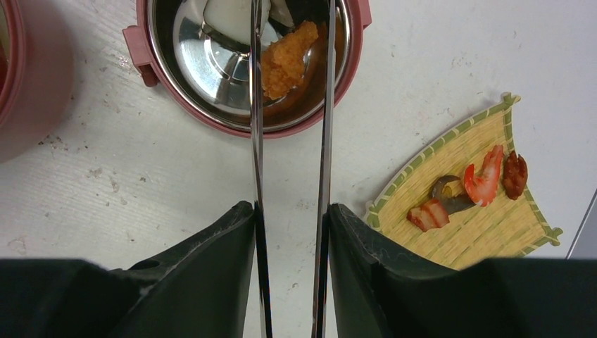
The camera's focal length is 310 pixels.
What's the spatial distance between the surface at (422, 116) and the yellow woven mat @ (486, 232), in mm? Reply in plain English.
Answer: The vector from the surface at (422, 116) to the yellow woven mat @ (486, 232) has a length of 177 mm.
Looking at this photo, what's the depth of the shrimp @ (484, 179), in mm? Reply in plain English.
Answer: The distance between the lens and the shrimp @ (484, 179) is 341 mm.
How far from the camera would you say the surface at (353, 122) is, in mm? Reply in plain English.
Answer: In this image, the depth of the surface at (353, 122) is roughly 298 mm.
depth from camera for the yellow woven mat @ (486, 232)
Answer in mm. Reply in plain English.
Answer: The distance from the camera to the yellow woven mat @ (486, 232) is 376 mm.
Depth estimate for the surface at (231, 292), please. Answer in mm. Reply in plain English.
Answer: The depth at the surface at (231, 292) is 94 mm.
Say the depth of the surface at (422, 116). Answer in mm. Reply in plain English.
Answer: The distance between the camera and the surface at (422, 116) comes out to 325 mm.
